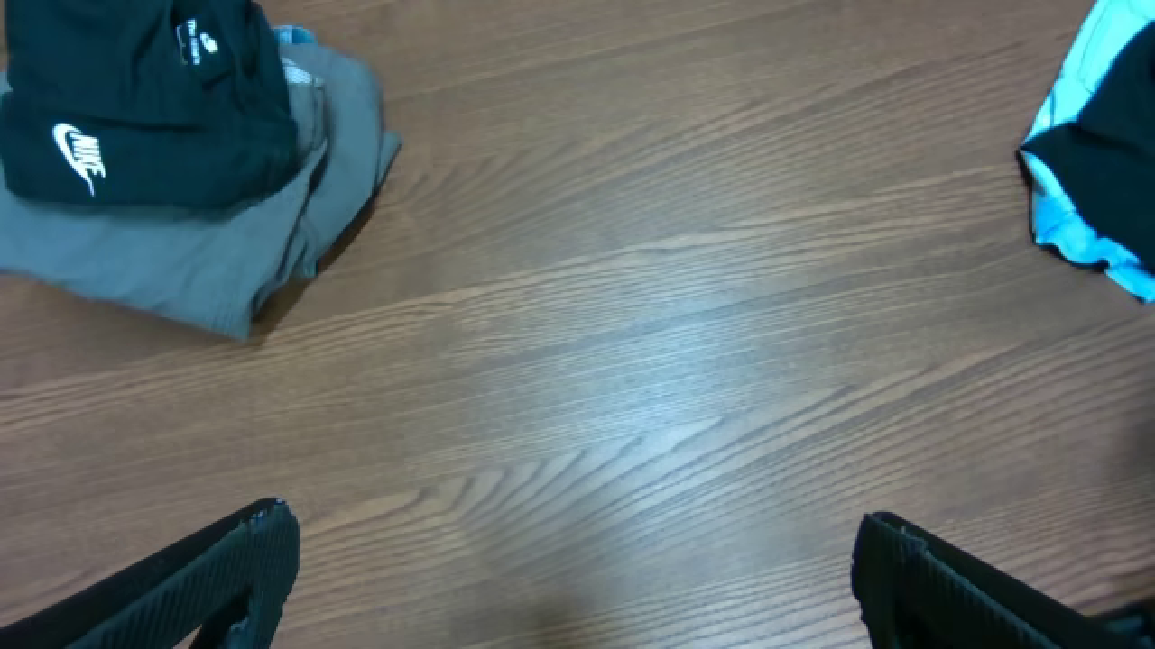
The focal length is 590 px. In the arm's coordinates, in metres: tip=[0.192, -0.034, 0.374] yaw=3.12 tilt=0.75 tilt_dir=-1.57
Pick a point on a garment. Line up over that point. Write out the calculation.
Garment: pixel (190, 264)
Where the gripper would land: (582, 507)
Gap right in the picture ~ -0.292 m
Gap up in the picture ~ 0.168 m
Picture right, in the arm's axes = (cos(yaw), sin(yaw)) = (cos(3.12), sin(3.12)) = (-1.000, 0.022)
Picture up, in the arm's axes = (-sin(yaw), cos(yaw)) = (-0.022, -1.000)
Move = gap right * picture right + gap up * picture up = -0.292 * (-1.000, 0.022) + 0.168 * (-0.022, -1.000) = (0.288, -0.174) m
Goal = tip + move = (0.192, -0.034) + (0.288, -0.174) = (0.480, -0.208) m
Distance to move = sqrt(0.288**2 + (-0.174)**2) = 0.336 m
Lined up before moving (within 0.02 m)? 0.336 >= 0.02, so no
